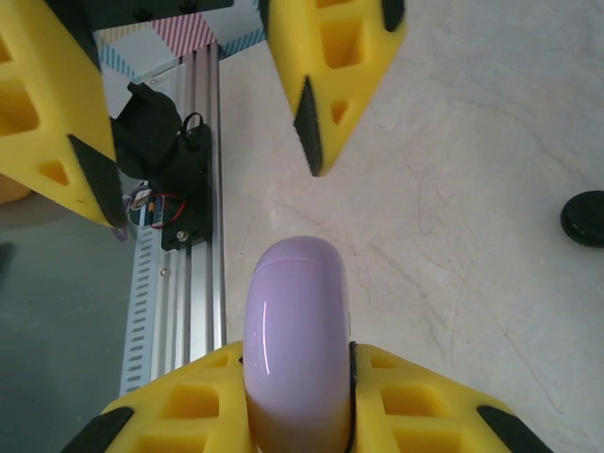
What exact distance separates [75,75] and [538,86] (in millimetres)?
445

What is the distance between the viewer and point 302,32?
8.3 centimetres

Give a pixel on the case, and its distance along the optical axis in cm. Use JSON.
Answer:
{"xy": [296, 330], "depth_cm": 6.5}

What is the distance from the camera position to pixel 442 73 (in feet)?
1.459

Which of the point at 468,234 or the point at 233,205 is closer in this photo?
the point at 468,234

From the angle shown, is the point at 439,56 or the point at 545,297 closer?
the point at 545,297

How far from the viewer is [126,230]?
52.1 cm

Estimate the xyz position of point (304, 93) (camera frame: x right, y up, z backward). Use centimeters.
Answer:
(0.2, 3.1, -8.6)

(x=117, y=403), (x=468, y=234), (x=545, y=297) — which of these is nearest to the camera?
(x=117, y=403)

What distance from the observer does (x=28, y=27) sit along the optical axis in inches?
2.84

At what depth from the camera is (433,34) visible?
1.570 feet

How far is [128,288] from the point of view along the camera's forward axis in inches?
18.46

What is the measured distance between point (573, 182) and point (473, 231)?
0.317ft

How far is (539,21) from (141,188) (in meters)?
0.552

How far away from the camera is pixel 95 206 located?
8.3 centimetres

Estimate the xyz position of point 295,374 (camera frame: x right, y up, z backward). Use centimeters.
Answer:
(0.0, -2.5, -6.2)

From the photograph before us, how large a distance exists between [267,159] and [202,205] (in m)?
0.103

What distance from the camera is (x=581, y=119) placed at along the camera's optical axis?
1.165 feet
